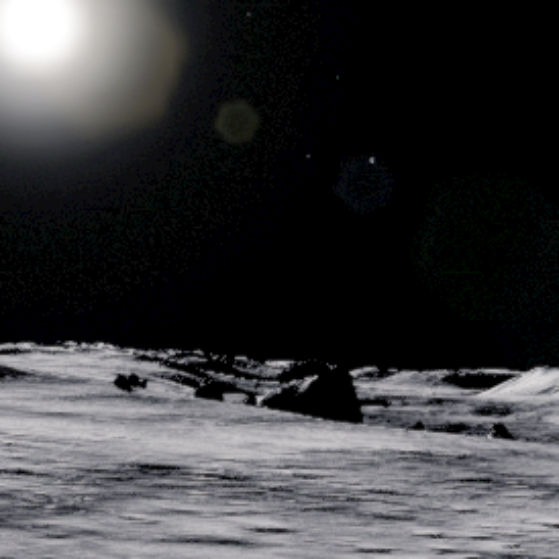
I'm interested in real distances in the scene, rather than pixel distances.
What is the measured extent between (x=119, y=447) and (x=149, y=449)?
1.33 meters

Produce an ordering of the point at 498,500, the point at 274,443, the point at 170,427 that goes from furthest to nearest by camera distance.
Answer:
the point at 170,427
the point at 274,443
the point at 498,500

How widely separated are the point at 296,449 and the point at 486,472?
31.0 feet

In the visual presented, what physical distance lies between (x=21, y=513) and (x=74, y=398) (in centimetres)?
4498

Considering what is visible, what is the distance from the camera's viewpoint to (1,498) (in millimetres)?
18503

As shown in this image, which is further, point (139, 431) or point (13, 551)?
point (139, 431)

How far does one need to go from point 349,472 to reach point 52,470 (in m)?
12.2

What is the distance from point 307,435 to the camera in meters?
45.4

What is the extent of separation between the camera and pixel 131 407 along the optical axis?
57224 mm

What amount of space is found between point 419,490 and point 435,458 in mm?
12878

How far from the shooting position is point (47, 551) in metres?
13.9

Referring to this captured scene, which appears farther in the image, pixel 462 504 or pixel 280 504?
pixel 462 504

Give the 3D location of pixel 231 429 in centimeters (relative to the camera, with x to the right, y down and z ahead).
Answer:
(-302, 916, 4496)

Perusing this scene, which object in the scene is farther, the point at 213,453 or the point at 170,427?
the point at 170,427

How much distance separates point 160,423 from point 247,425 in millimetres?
7159

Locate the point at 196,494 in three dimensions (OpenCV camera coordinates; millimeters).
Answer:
(-2453, 6211, 21446)

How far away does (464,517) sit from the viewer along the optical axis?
71.0 ft

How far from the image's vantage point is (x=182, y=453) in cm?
3065

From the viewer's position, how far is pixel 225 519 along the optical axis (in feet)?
60.1

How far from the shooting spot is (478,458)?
40506mm

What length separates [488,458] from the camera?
40962 mm

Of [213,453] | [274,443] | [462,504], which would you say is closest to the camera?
[462,504]

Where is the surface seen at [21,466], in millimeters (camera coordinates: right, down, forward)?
(-8618, 5961, 23784)
